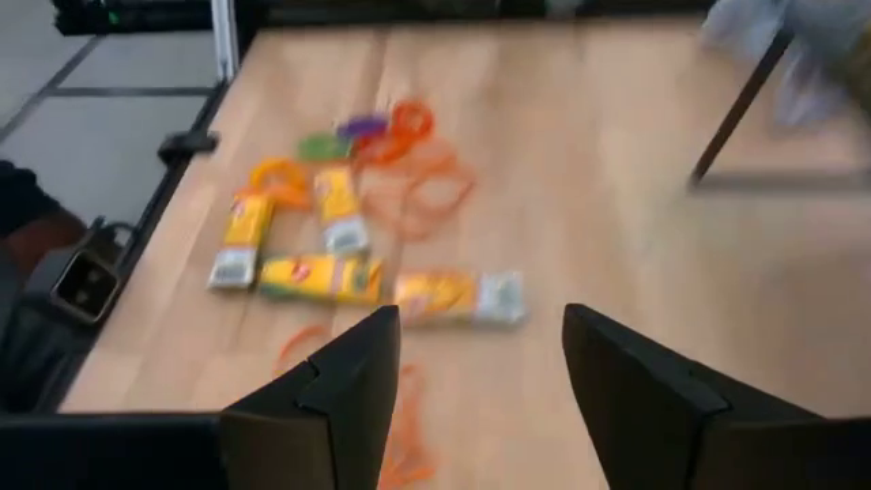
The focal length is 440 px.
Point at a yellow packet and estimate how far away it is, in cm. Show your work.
Location: (336, 278)
Edge pixels: (261, 271), (380, 282)
Apparent size = √((380 - 261)² + (282 - 271)²) = 120 px
True size ≈ 9.5 cm
Depth = focal length × true size / apparent size = 440 × 9.5 / 120 = 34.8 cm
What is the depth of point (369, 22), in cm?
59.2
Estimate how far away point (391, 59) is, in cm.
54.7
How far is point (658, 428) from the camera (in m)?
0.067
